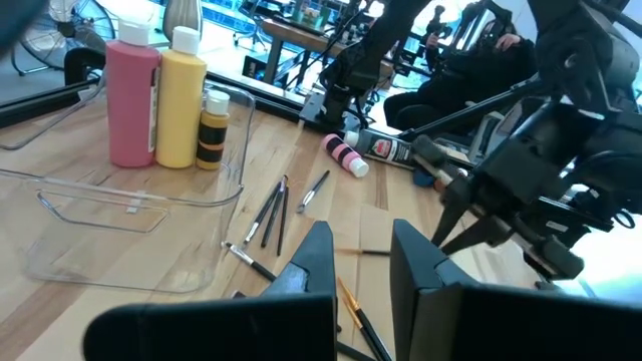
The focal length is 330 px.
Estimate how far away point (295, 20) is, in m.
2.106
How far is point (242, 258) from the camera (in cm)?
32.8
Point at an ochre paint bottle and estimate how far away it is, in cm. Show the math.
Pixel: (215, 116)
Edges: (206, 168), (219, 91)
Apparent size = √((219 − 206)² + (168 − 91)²) = 78 px
Physical size ≈ 10.2 cm
Depth = focal length × physical size ÷ apparent size = 330 × 10.2 ÷ 78 = 43.2 cm
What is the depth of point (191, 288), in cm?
28.2
